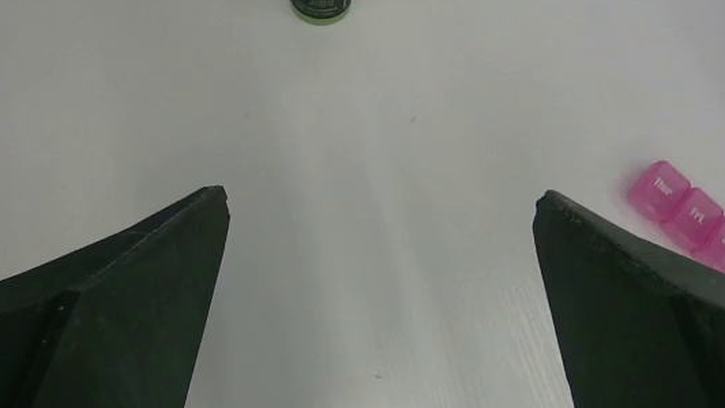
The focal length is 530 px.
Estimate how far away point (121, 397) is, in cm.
9.1
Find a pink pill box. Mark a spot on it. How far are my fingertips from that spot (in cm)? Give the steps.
Where the fingertips would meet: at (376, 204), depth ≈ 14.9 cm
Pink pill box: at (688, 216), depth ≈ 37.0 cm
Ahead = object depth - fingertip depth = 37.0 - 14.9 = 22.1 cm
Right of the fingertips ≈ 22.0 cm
Down from the fingertips ≈ 3.7 cm
Distance = sqrt(ahead^2 + right^2 + down^2) = sqrt(22.1^2 + 22.0^2 + 3.7^2) = 31.4 cm
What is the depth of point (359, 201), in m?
0.371
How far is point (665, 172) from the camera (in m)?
0.381
